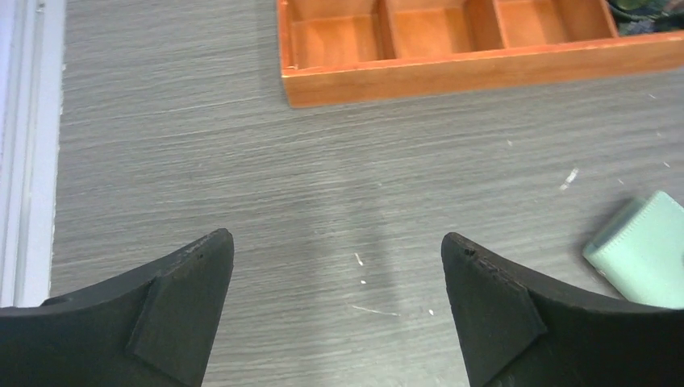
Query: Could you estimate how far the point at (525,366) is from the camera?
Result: About 8.2 cm.
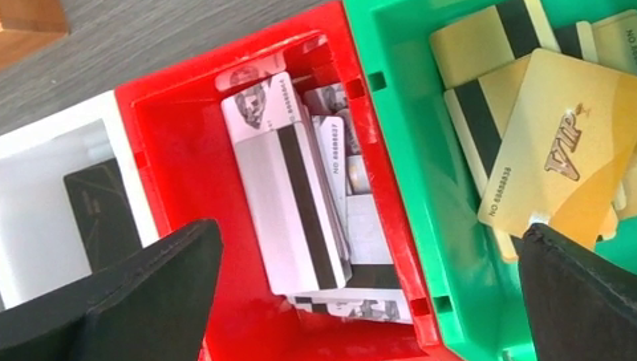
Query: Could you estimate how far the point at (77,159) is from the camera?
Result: About 36.1 cm.
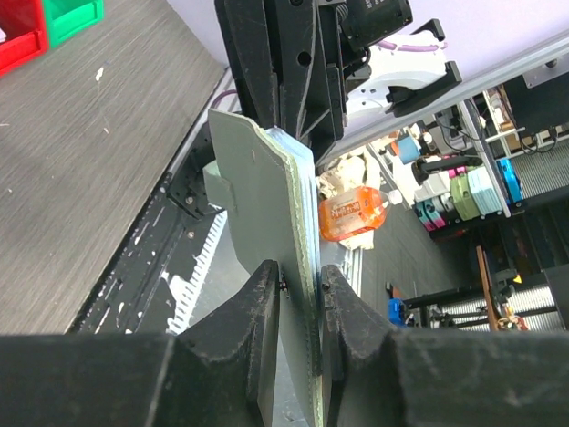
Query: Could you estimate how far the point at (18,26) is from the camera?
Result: About 45.4 cm.
